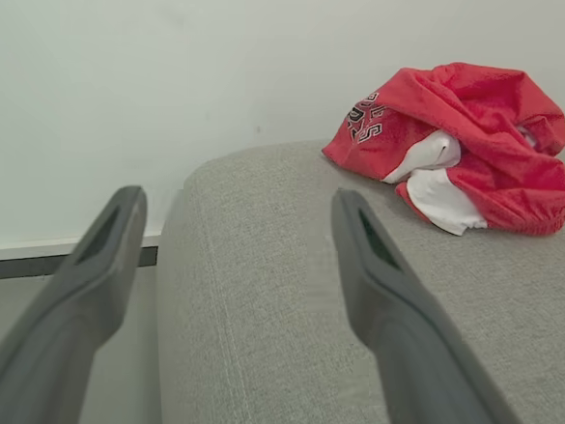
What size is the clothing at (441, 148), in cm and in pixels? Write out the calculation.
Physical size: about 20.0 cm
Endpoints: (324, 148), (561, 148)
Apparent size = 561 - 324 = 237 px
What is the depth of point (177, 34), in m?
0.674
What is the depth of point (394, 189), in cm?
40.1
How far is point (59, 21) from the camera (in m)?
0.637
